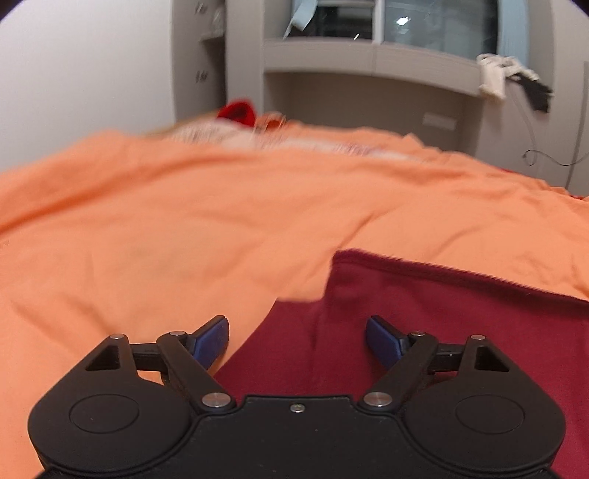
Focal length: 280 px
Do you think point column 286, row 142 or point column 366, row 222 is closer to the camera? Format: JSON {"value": "point column 366, row 222"}
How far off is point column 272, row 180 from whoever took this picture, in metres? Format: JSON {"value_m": 0.360}
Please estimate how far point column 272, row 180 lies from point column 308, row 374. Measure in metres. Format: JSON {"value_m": 0.276}
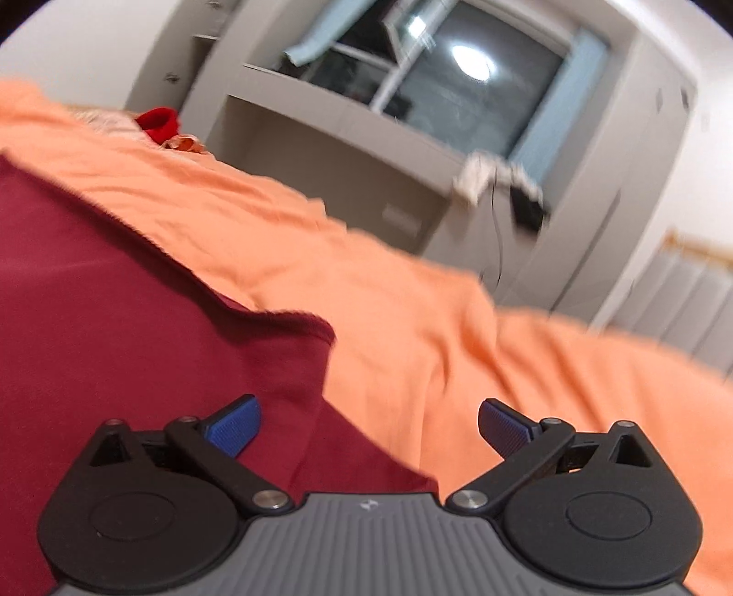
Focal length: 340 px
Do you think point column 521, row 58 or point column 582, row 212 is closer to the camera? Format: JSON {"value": "point column 582, row 212"}
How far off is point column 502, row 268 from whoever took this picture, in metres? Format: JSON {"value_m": 1.597}
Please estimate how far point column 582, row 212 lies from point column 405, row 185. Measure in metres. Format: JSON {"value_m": 1.082}
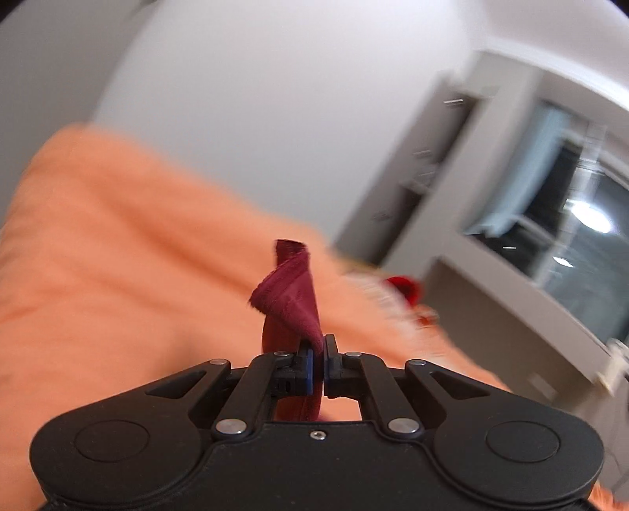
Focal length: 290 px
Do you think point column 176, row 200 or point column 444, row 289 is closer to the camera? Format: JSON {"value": "point column 176, row 200"}
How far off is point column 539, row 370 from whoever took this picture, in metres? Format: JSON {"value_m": 1.631}
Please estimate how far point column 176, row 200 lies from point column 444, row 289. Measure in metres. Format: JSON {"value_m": 2.208}
